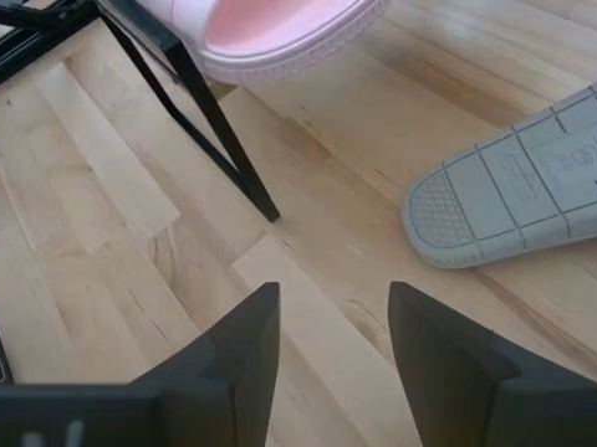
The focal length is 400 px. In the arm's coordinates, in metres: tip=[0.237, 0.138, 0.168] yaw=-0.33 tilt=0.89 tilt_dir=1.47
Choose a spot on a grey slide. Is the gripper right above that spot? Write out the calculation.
Grey slide: pixel (587, 174)
Where the gripper would land: (394, 383)
Offset right in the image ≈ 0.133 m
Offset up in the image ≈ 0.109 m
Image right, in the arm's axes = (cos(yaw), sin(yaw)) = (cos(-0.33), sin(-0.33)) = (0.946, -0.324)
Image up, in the arm's axes = (-sin(yaw), cos(yaw)) = (0.324, 0.946)
Move = offset right * image right + offset up * image up = 0.133 * (0.946, -0.324) + 0.109 * (0.324, 0.946) = (0.161, 0.060) m
Target = tip + move = (0.237, 0.138) + (0.161, 0.060) = (0.398, 0.198) m
Length of the move = sqrt(0.161^2 + 0.060^2) = 0.172 m
Lined up (within 0.02 m)? 0.172 >= 0.02, so no
